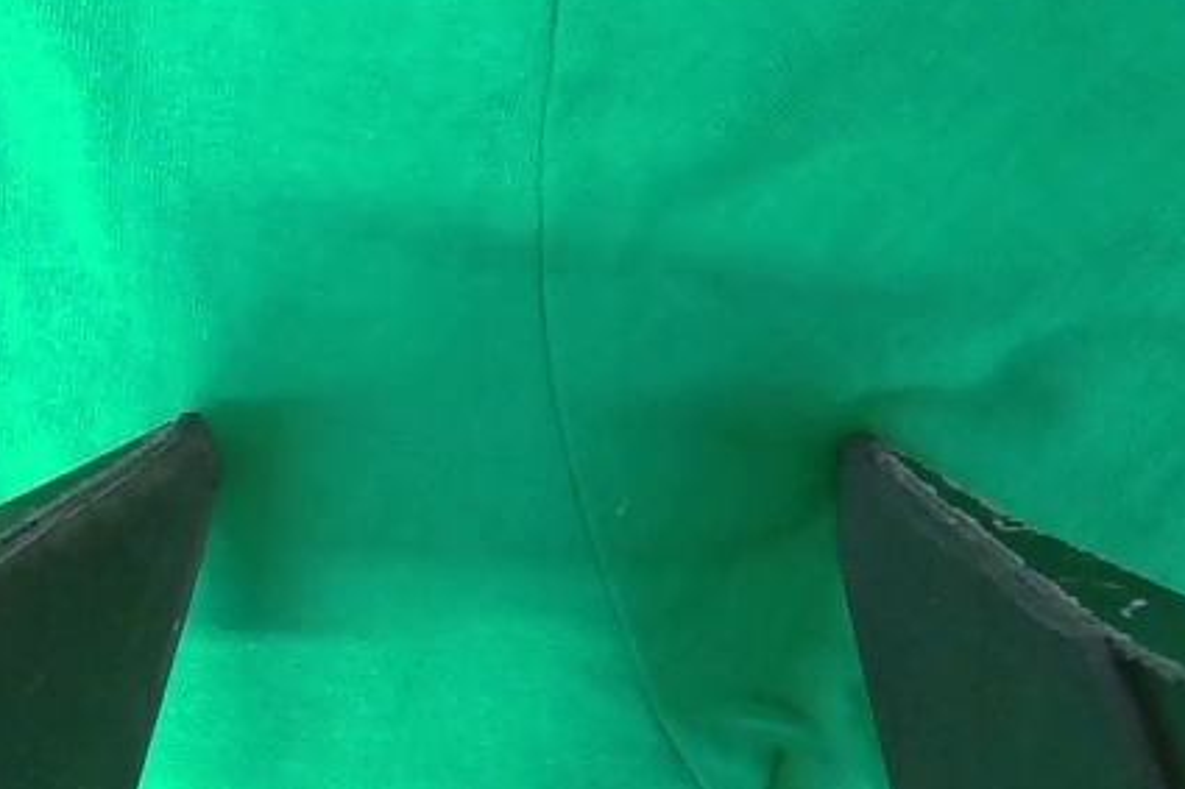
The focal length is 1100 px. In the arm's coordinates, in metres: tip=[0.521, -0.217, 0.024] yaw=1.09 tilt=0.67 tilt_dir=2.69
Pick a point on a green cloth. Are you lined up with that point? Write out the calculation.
Green cloth: at (559, 87)
Spot straight below the gripper: (521, 454)
Offset right in the picture ≈ 0.005 m
Offset up in the picture ≈ 0.050 m
Picture right, in the arm's axes = (cos(yaw), sin(yaw)) = (cos(1.09), sin(1.09)) = (0.462, 0.887)
Picture up, in the arm's axes = (-sin(yaw), cos(yaw)) = (-0.887, 0.462)
Move = offset right × picture right + offset up × picture up = 0.005 × (0.462, 0.887) + 0.050 × (-0.887, 0.462) = (-0.042, 0.028) m
Goal = tip + move = (0.521, -0.217) + (-0.042, 0.028) = (0.479, -0.189) m
Length of the move = √((-0.042)² + 0.028²) = 0.050 m
Lined up (within 0.02 m)? 0.050 ≥ 0.02, so no
